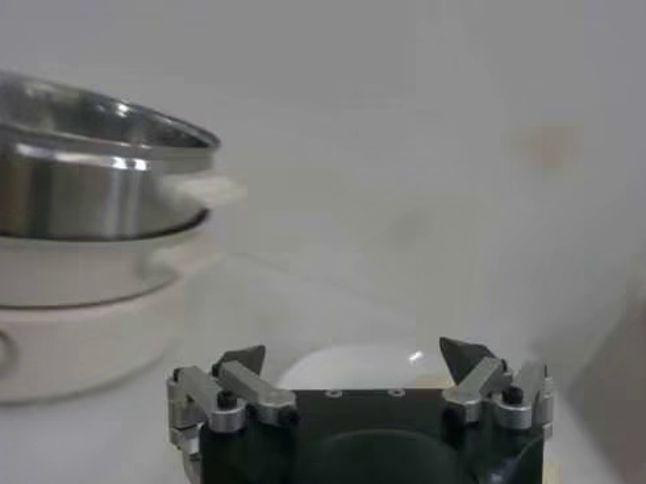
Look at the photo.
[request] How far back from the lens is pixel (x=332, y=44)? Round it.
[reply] 67 centimetres.
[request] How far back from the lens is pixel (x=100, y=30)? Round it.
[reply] 70 centimetres.
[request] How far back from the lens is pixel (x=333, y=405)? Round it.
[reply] 16 centimetres.
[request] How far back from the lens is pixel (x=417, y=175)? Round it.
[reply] 70 centimetres.
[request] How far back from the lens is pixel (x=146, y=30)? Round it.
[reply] 70 centimetres.
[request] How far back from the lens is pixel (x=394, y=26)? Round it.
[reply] 64 centimetres.
